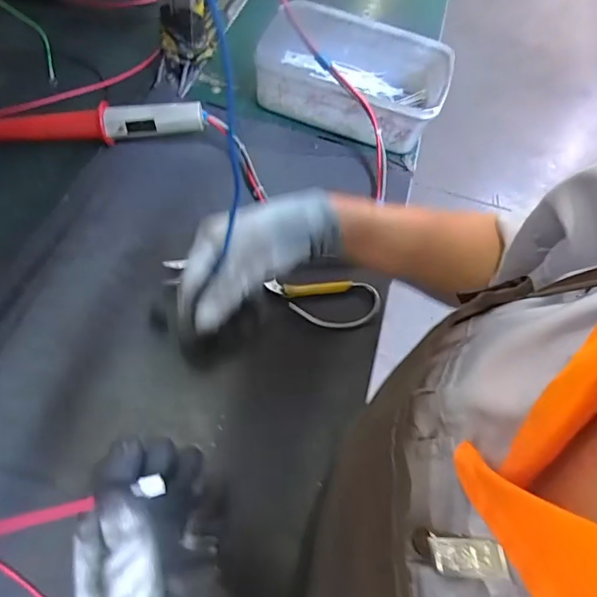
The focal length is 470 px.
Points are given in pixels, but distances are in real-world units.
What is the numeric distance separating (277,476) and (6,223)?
1.186 ft

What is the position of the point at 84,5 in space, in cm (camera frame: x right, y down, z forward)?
(-31.3, -42.6, 65.6)

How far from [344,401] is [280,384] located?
0.186ft

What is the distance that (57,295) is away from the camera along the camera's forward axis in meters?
0.415

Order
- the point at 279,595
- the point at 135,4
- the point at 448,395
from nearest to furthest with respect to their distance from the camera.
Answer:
the point at 448,395 < the point at 279,595 < the point at 135,4

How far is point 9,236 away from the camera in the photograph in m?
0.440

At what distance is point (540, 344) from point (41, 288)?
0.402 meters

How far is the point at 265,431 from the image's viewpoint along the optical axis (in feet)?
1.266

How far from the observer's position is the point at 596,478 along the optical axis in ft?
0.558

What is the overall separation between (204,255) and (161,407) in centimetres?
13.2

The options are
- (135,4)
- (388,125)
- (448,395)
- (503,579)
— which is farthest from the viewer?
(135,4)

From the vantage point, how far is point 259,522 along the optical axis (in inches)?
13.50

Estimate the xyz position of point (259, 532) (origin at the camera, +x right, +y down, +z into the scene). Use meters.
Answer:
(-0.029, 0.171, 0.338)

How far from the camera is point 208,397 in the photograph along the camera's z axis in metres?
0.389

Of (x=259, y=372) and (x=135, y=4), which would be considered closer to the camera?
(x=259, y=372)

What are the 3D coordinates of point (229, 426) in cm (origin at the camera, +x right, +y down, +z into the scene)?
(-5.7, 10.6, 38.1)

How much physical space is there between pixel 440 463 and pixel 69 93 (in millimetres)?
579

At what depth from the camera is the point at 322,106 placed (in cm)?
55.4

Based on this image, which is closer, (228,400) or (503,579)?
(503,579)

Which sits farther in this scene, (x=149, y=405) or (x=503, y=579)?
(x=149, y=405)

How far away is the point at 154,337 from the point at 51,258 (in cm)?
13.8

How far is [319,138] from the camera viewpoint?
569 millimetres

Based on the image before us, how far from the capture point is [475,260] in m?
0.385
